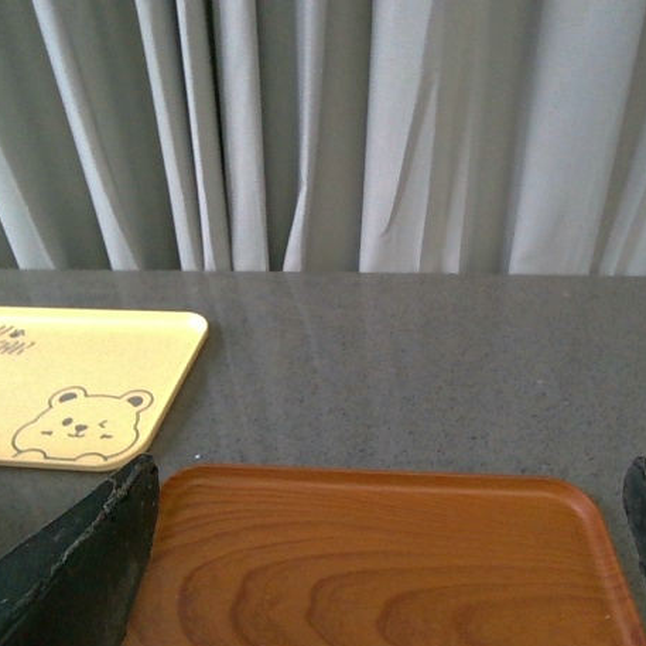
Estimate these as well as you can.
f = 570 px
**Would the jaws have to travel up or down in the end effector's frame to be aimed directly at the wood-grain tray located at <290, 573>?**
down

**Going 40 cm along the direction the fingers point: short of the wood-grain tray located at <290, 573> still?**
No.

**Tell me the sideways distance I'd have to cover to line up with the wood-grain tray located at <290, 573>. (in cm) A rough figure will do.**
4 to the left

